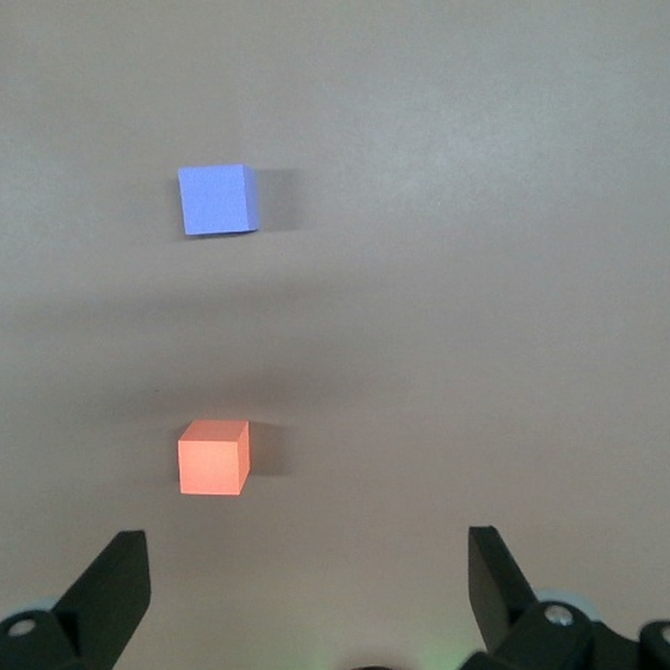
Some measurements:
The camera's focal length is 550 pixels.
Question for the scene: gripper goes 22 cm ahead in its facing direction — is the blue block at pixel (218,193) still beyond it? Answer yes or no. yes
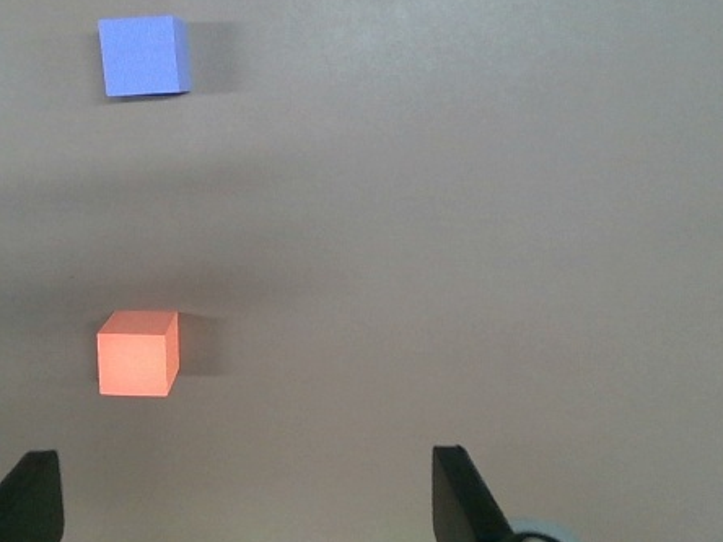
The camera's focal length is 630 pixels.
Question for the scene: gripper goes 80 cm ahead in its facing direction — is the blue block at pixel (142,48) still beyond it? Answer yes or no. no
